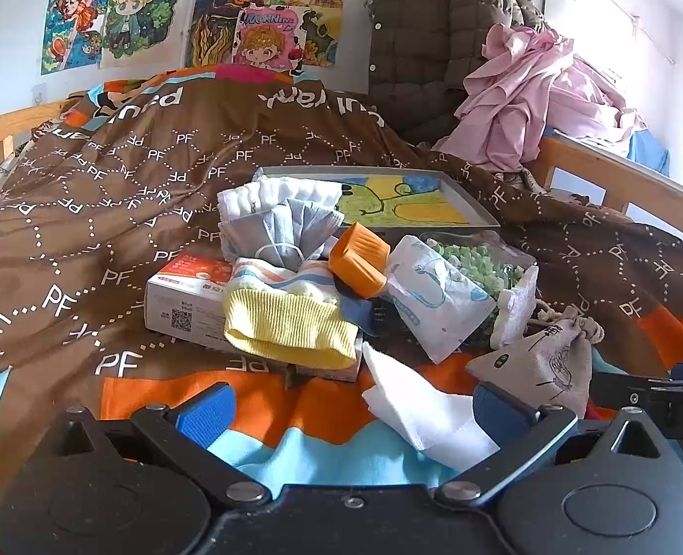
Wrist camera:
brown blanket in view - yes
the white tissue near (419, 410) camera range - 9 inches
distance from camera to the spot at pixel (530, 180) - 23 inches
point-to-point distance the spot at pixel (522, 372)–the spot at pixel (85, 187) - 23 inches
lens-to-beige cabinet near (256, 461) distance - not in view
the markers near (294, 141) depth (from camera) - markers not found
yellow knit cloth position in the image - (291, 327)
